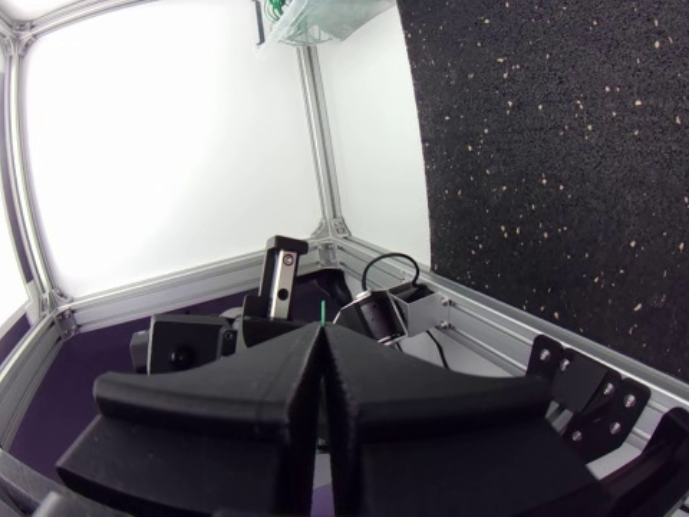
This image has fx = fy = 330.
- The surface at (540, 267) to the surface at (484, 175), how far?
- 12.8 cm
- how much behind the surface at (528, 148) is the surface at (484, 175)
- 7.0 cm
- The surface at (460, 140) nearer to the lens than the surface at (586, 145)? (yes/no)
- no
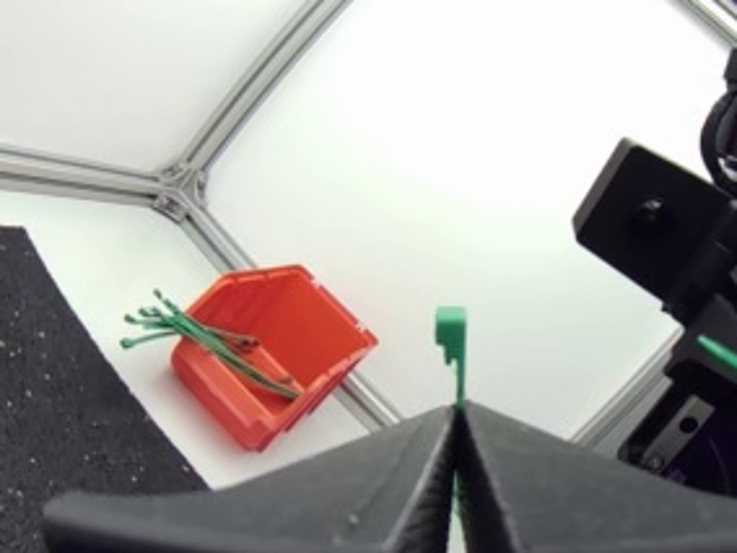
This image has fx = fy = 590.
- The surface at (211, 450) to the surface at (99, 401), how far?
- 12.5 cm
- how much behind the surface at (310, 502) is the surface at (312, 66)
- 81.1 cm
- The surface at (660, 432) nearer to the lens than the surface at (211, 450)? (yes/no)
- yes
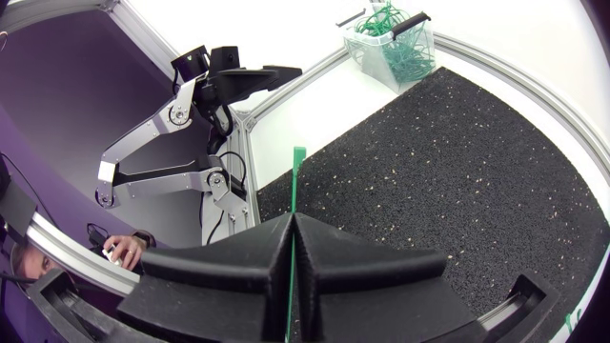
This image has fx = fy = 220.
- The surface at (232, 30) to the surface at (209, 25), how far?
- 8.2 cm
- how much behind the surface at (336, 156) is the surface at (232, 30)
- 14.3 cm
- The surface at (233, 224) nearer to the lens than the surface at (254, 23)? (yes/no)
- yes
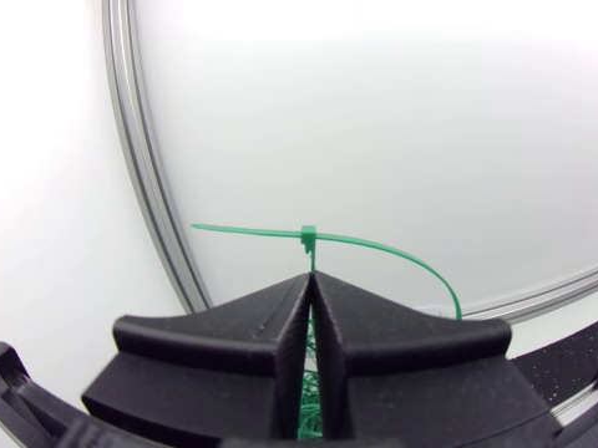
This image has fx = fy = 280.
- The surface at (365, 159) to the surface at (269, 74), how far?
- 16.7 cm
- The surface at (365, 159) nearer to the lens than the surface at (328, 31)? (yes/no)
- no
